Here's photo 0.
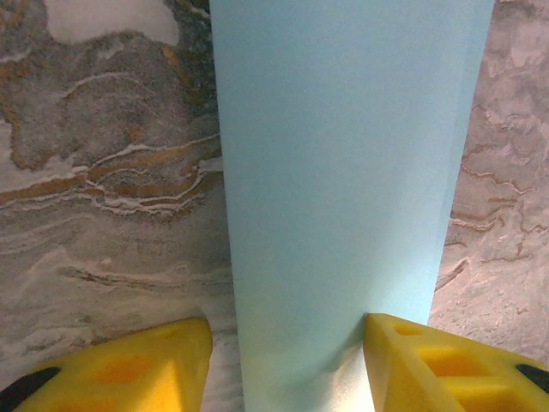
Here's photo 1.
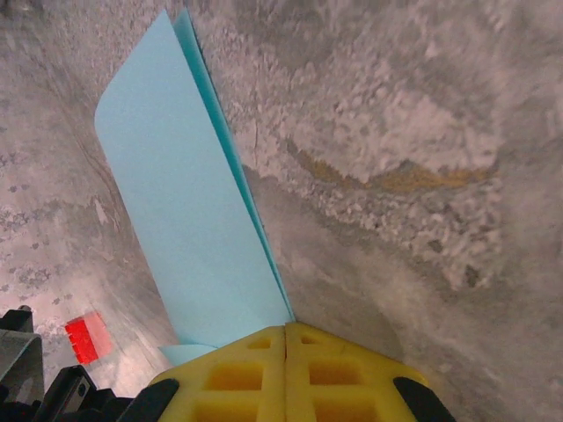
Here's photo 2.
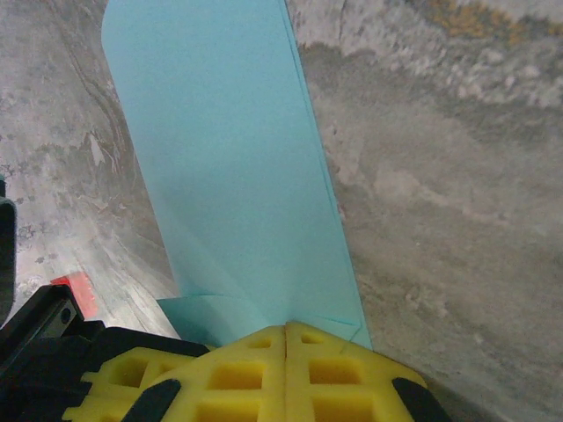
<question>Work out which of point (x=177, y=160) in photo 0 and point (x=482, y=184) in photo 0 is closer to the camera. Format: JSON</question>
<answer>{"answer": "point (x=177, y=160) in photo 0"}</answer>
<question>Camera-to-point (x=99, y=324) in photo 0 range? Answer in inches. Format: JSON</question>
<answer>{"answer_in": 3.1}</answer>
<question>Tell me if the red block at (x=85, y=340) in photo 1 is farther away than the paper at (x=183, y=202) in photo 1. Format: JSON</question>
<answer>{"answer": true}</answer>
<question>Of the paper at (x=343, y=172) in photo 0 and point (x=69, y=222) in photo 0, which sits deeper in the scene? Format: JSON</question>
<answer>{"answer": "paper at (x=343, y=172) in photo 0"}</answer>
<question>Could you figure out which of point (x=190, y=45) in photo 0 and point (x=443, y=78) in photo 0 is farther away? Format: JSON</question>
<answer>{"answer": "point (x=443, y=78) in photo 0"}</answer>
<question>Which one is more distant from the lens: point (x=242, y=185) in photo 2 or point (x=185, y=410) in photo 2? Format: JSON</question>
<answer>{"answer": "point (x=242, y=185) in photo 2"}</answer>
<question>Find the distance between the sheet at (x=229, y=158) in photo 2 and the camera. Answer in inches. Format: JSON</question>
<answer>{"answer_in": 3.7}</answer>
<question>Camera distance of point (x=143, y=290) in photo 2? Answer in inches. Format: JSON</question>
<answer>{"answer_in": 7.8}</answer>
